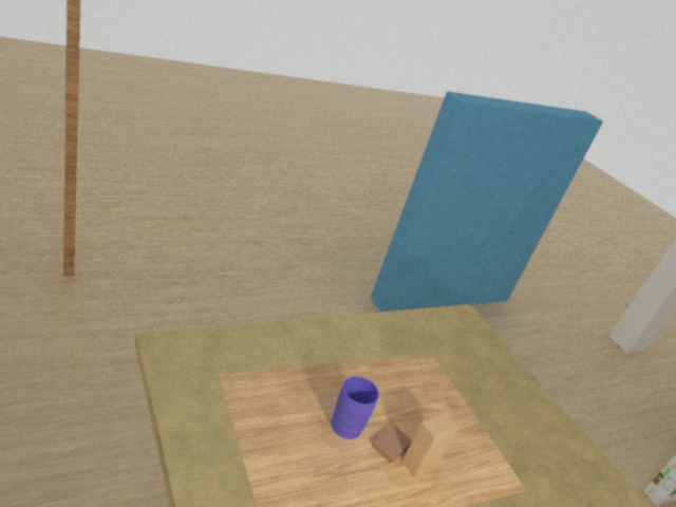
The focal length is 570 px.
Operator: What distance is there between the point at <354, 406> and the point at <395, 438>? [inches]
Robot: 5
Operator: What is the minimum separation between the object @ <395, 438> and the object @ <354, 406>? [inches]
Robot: 1
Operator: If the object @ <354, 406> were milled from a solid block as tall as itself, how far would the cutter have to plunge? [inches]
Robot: 4
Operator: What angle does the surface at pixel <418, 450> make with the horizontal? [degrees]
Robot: 90
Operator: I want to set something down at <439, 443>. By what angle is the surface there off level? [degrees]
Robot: 90
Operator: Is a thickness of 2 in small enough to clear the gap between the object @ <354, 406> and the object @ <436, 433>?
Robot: Yes.
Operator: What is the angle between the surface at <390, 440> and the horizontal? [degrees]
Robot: 0
